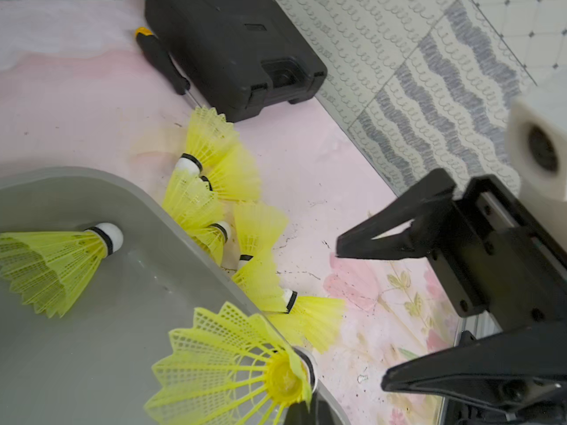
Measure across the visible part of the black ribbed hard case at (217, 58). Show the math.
Real size ~ 27.2 cm
Endpoints: (145, 58), (319, 58)
Size in pixels = 319 - 145 = 174 px
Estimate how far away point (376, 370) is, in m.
0.391
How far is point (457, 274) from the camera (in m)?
0.196
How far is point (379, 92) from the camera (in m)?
0.600
